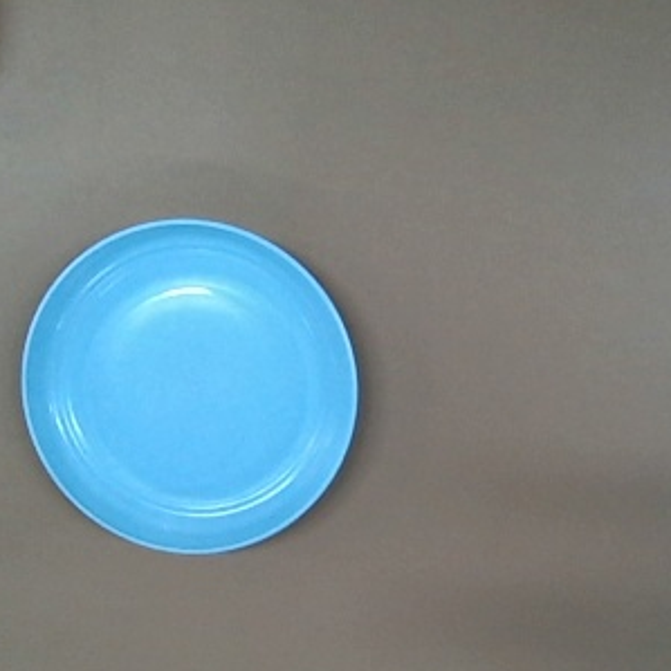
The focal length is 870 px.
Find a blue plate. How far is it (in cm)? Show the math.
Location: (191, 384)
Edge pixels: (23, 387), (355, 387)
Span in pixels = 355 - 23 = 332 px
True span: about 20.0 cm
Distance = focal length * true span / span in pixels = 870 * 20.0 / 332 = 52.4 cm
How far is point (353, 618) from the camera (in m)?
0.57
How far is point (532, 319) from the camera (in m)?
0.53
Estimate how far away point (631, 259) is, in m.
0.52
